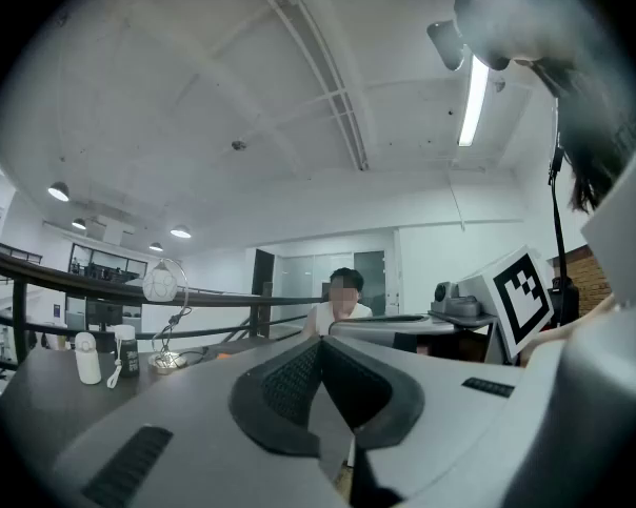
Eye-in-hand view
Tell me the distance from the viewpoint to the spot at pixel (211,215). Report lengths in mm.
About 4068 mm.
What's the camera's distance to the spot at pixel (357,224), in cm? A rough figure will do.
Roughly 264 cm from the viewpoint.
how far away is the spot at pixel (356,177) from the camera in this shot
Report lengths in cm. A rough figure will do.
It's 284 cm away.
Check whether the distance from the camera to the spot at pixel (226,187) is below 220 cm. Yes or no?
no
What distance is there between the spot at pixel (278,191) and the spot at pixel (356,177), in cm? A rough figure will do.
Close to 178 cm.
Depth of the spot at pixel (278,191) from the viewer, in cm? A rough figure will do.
I'd estimate 350 cm.
